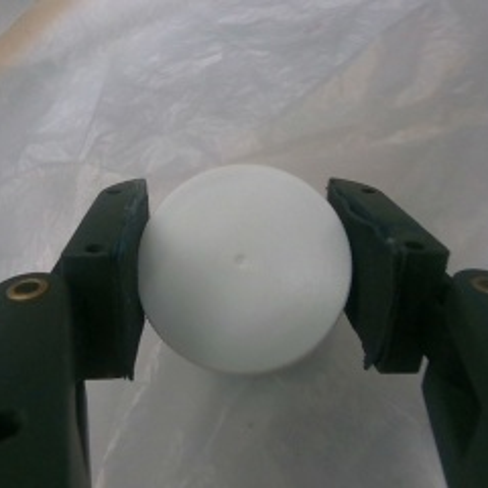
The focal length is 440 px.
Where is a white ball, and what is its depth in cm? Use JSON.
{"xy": [245, 255], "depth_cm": 9.4}
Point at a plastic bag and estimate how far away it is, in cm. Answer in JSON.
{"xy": [456, 102], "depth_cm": 17.1}
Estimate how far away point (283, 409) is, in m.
0.127
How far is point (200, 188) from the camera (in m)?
0.102
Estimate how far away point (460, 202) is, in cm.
14.7
